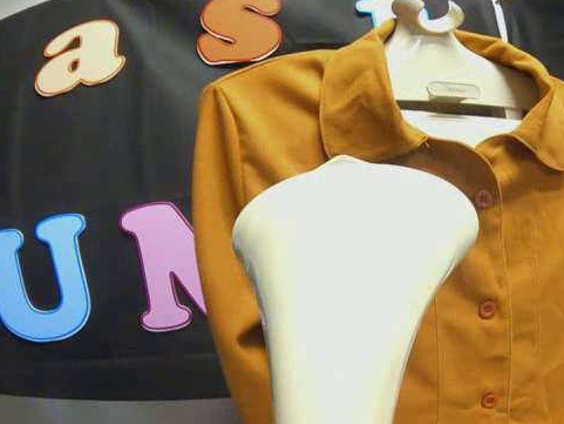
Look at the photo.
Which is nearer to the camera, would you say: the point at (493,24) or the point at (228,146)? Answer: point at (228,146)
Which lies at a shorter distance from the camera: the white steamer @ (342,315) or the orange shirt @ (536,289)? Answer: white steamer
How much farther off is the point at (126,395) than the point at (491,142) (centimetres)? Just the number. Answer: 50.2
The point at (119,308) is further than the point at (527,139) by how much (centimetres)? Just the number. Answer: 52.1
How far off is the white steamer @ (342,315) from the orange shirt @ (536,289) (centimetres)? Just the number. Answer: 25.3
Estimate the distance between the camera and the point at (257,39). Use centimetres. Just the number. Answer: 83.3
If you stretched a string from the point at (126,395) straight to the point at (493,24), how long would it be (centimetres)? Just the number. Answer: 153.5
